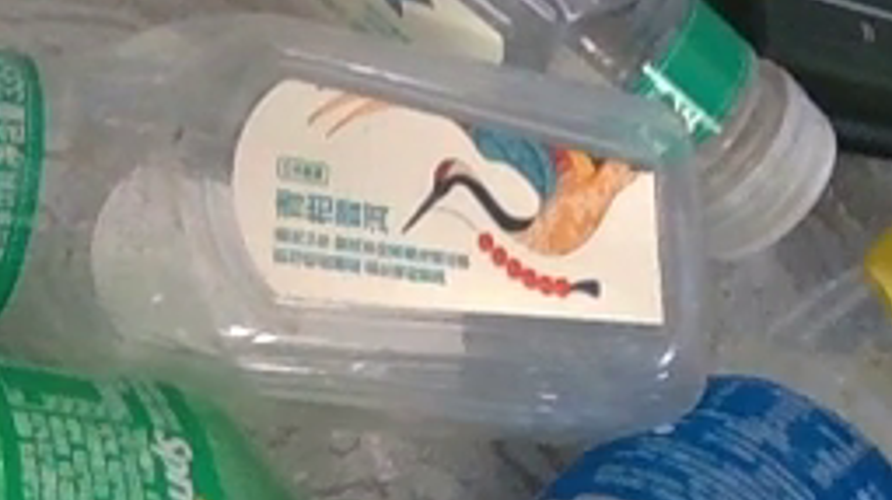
### Which direction should a lid resting on the bird label at (376, 201) be shifted in the image to cover the blue label at (764, 477) instead, right or left?
Right

### Would moving the gripper rightward in the image take it from the blue label at (764, 477) toward the bird label at (376, 201)?
No

